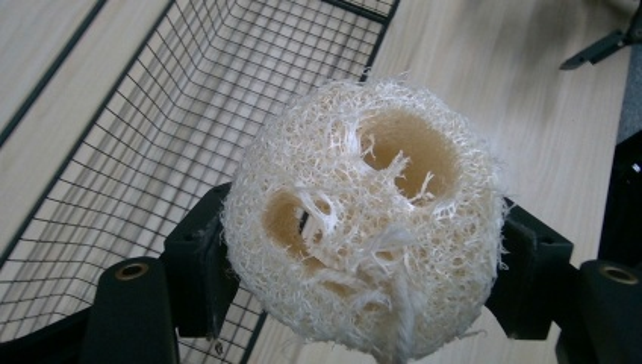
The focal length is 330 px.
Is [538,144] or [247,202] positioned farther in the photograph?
[538,144]

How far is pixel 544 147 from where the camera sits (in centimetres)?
30.0

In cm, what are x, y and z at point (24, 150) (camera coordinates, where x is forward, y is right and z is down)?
(27.1, -24.6, -2.6)

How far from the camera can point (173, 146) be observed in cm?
27.9

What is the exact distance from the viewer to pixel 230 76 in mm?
298

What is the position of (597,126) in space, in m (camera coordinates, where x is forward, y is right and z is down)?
(0.309, 0.261, -0.053)

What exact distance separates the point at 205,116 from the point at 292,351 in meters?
0.206

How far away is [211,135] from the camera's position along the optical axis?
28.3 centimetres

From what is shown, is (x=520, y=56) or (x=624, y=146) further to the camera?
(x=624, y=146)

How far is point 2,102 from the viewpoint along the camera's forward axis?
28.0 cm

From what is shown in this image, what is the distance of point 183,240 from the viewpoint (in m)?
0.069

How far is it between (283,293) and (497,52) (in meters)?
0.349

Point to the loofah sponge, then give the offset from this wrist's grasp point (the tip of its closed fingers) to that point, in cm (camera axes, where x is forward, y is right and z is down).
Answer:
(364,220), offset (-4.8, -0.1, 0.0)

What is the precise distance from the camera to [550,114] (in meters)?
0.309

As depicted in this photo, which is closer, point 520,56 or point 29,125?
point 29,125

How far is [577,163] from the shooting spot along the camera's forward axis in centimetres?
29.9

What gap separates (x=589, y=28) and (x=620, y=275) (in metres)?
0.391

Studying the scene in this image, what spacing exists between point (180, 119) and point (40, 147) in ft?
0.383
